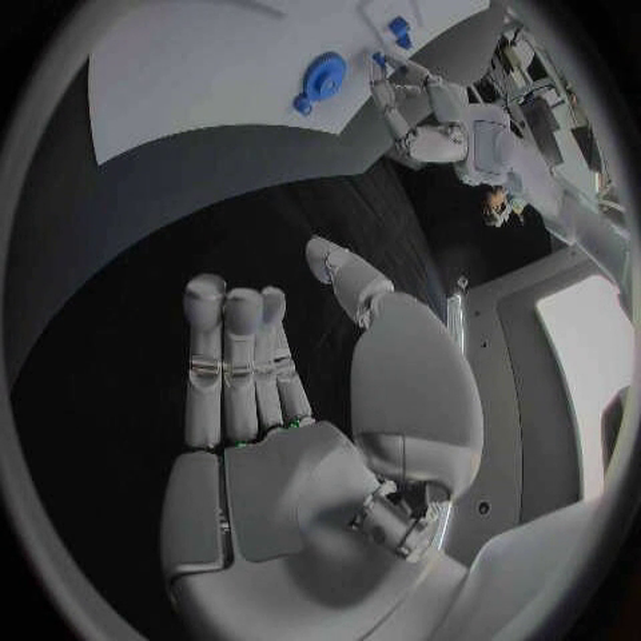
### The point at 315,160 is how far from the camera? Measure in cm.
35.8

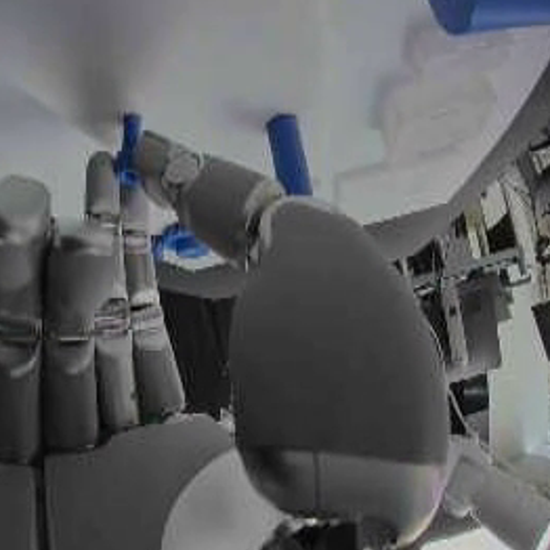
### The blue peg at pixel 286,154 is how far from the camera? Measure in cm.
12.9

